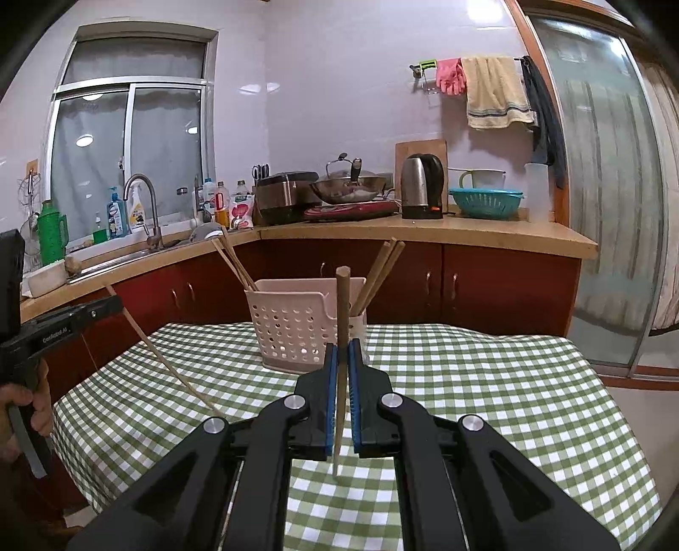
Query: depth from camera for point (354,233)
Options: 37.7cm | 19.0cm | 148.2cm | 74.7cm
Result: 74.7cm
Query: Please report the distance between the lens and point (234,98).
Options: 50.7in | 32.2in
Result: 50.7in
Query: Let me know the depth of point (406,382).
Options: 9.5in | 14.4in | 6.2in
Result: 14.4in
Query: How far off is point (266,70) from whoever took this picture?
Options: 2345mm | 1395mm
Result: 1395mm
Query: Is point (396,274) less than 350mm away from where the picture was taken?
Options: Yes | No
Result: No
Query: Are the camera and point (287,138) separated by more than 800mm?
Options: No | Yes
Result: Yes
